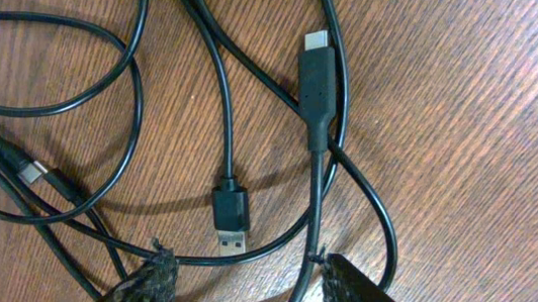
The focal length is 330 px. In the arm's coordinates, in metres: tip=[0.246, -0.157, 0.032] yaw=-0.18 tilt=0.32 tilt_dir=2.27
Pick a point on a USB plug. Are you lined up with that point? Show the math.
USB plug: at (231, 218)
Where the gripper would land: (278, 212)
Gap right in the picture ≈ -0.018 m
Gap up in the picture ≈ -0.001 m
Picture right, in the arm's axes = (cos(yaw), sin(yaw)) = (cos(-0.18), sin(-0.18)) = (0.984, -0.179)
Picture up, in the arm's axes = (-sin(yaw), cos(yaw)) = (0.179, 0.984)
Move = gap right × picture right + gap up × picture up = -0.018 × (0.984, -0.179) + (-0.001) × (0.179, 0.984) = (-0.018, 0.002) m
New position = tip + move = (0.246, -0.157) + (-0.018, 0.002) = (0.228, -0.155) m
Length of the move = √((-0.018)² + 0.002²) = 0.018 m
Lined up (within 0.02 m)? 0.018 < 0.02, so yes
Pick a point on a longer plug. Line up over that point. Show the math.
Longer plug: at (317, 72)
Where the gripper would land: (278, 212)
Gap right in the picture ≈ 0.012 m
Gap up in the picture ≈ 0.055 m
Picture right, in the arm's axes = (cos(yaw), sin(yaw)) = (cos(-0.18), sin(-0.18)) = (0.984, -0.179)
Picture up, in the arm's axes = (-sin(yaw), cos(yaw)) = (0.179, 0.984)
Move = gap right × picture right + gap up × picture up = 0.012 × (0.984, -0.179) + 0.055 × (0.179, 0.984) = (0.022, 0.052) m
New position = tip + move = (0.246, -0.157) + (0.022, 0.052) = (0.268, -0.105) m
Length of the move = √(0.022² + 0.052²) = 0.056 m
Lined up already (within 0.02 m)? 0.056 ≥ 0.02, so no
